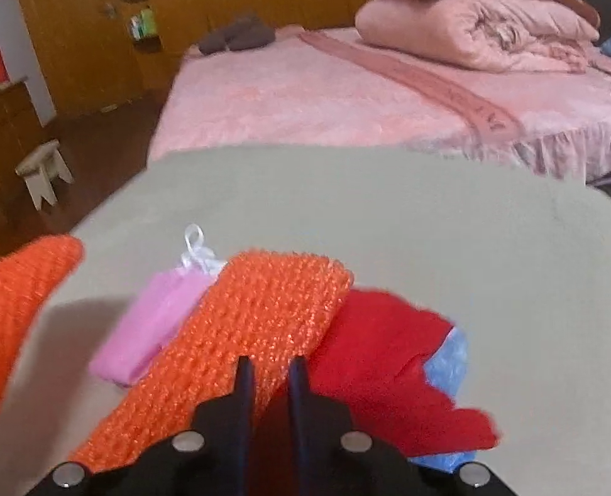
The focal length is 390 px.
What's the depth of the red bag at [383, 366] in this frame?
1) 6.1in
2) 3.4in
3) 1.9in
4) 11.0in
1
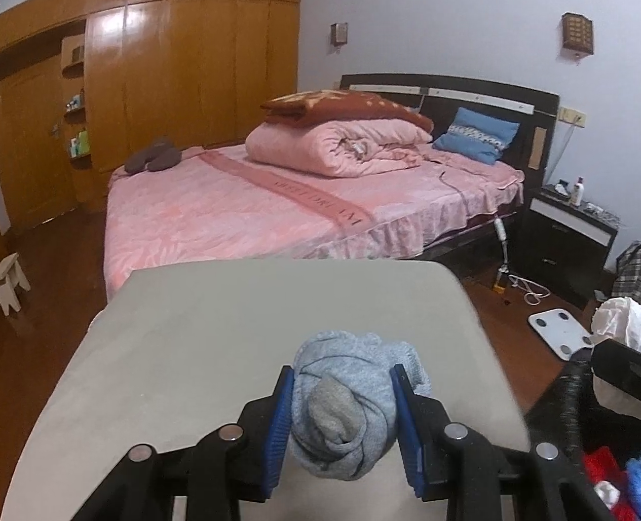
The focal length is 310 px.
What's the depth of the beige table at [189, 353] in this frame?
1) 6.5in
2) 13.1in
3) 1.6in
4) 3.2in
2
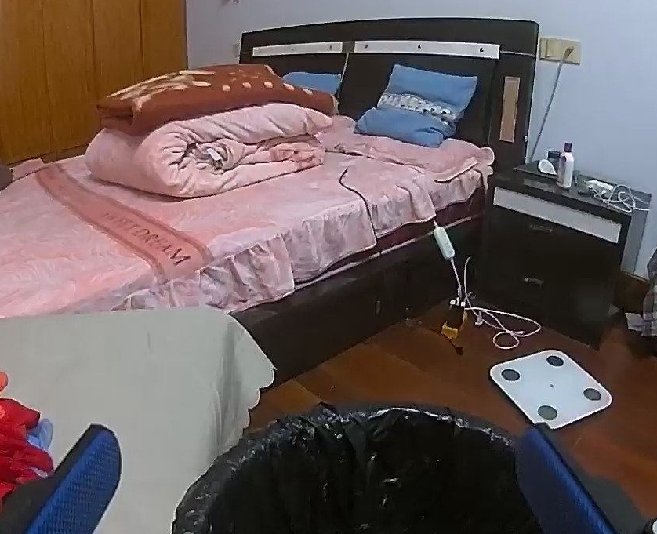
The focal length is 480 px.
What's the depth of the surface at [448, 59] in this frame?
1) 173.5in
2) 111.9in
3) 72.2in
3
